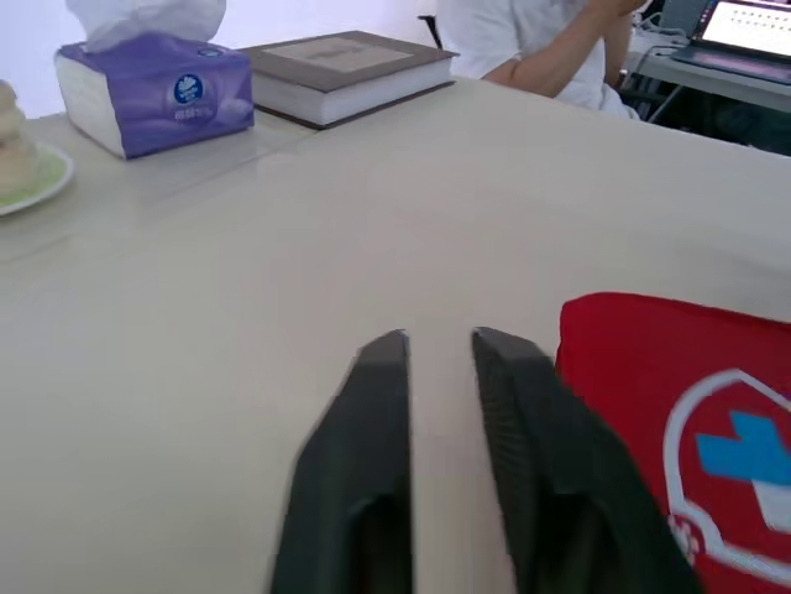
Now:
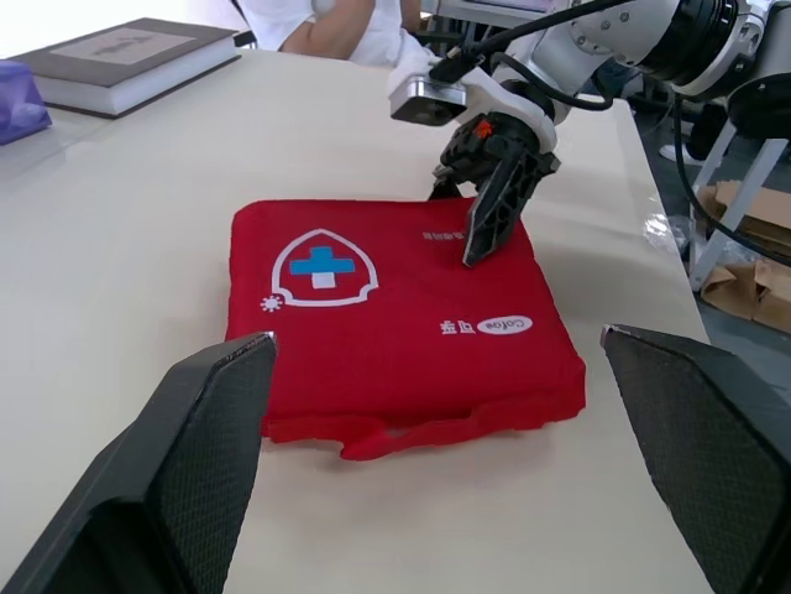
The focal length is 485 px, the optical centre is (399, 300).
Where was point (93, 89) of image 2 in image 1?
[307, 93]
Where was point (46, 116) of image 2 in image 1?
[250, 116]
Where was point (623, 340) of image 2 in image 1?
on the gripper
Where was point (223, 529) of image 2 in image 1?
on the gripper
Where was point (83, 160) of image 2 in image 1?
[284, 173]
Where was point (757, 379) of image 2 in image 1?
on the gripper
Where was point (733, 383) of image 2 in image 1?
on the gripper
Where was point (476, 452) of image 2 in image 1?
out of view
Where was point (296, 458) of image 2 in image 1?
out of view
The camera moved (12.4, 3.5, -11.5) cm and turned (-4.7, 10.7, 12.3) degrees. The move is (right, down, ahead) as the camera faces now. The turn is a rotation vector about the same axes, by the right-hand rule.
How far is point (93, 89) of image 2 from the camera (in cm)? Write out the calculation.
Same point in image 1: (307, 93)
Lens distortion: too large to triangulate
Estimated depth ≈ 50.9 cm
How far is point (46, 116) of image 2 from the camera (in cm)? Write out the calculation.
Same point in image 1: (250, 116)
Lens distortion: too large to triangulate
Estimated depth ≈ 48.7 cm
